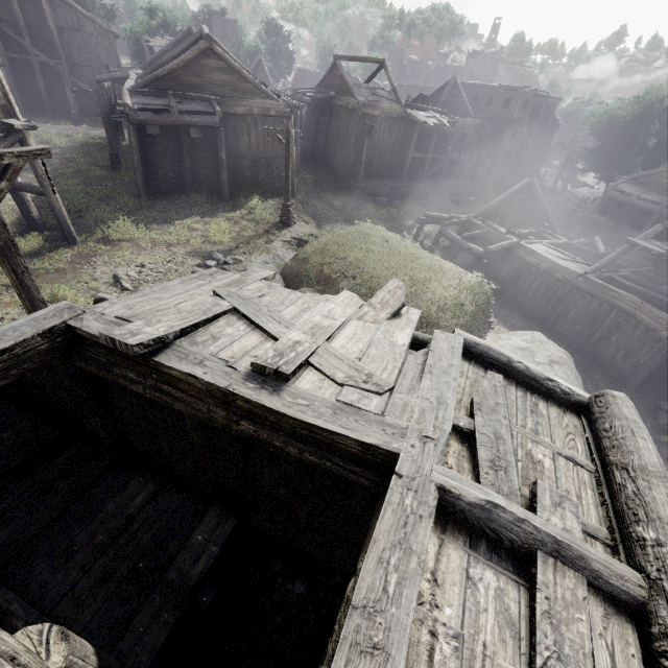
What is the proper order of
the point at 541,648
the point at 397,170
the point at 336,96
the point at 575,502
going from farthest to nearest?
1. the point at 397,170
2. the point at 336,96
3. the point at 575,502
4. the point at 541,648

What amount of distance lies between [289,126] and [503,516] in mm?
25099

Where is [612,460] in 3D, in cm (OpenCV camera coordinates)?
(291, 133, 349)

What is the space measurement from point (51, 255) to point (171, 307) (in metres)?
13.4

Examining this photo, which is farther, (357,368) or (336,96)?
(336,96)

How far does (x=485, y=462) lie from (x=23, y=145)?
17697mm

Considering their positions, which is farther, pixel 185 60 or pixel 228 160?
pixel 228 160

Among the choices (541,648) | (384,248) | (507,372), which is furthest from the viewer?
(384,248)

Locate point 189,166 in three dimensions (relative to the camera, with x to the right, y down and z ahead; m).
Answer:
(-9.11, -10.56, 21.05)

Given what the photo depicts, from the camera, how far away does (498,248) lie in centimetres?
2128

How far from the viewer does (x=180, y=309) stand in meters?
4.49

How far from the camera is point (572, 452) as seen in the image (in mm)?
3764

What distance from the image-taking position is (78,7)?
3362 centimetres

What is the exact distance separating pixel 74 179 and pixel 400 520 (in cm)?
2745

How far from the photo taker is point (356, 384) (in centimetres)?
366

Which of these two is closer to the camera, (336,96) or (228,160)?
(228,160)

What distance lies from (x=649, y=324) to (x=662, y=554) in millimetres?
18554

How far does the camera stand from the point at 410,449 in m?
3.04

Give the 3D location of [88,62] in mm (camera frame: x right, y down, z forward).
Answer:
(-26448, -29255, 35938)

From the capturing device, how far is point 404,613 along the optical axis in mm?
2100

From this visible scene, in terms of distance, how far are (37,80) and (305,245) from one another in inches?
1590

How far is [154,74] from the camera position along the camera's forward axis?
18.2 meters

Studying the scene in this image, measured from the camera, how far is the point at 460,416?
3.54 meters
